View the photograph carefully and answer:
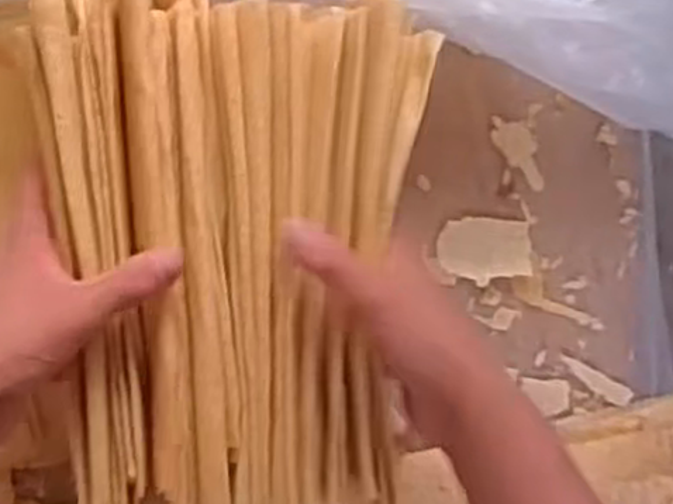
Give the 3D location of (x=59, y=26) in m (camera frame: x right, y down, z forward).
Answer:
(-0.133, -0.108, 0.497)

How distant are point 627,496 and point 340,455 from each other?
8.92 inches

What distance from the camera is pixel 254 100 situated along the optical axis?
0.523 m

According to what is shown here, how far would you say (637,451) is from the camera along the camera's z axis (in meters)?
0.681

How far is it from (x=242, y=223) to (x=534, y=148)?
22.7 centimetres

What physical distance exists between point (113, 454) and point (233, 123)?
0.575 feet

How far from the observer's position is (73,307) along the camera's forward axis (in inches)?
18.94

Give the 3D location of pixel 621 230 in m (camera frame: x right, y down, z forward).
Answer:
(0.183, -0.014, 0.680)

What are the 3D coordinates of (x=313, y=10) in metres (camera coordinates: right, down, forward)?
(-0.012, -0.126, 0.545)

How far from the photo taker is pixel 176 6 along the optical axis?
526 millimetres

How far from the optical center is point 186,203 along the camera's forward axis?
0.521m

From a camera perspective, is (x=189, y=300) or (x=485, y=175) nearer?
(x=189, y=300)

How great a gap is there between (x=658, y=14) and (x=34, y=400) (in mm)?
425

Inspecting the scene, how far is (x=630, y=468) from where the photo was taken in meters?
0.678

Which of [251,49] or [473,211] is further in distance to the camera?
[473,211]

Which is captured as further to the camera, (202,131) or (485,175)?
(485,175)

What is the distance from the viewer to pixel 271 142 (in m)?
0.526

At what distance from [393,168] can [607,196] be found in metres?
0.200

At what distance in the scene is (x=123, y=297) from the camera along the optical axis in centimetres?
49.4

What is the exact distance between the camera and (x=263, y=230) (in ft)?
1.727

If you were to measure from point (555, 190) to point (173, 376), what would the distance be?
0.940ft
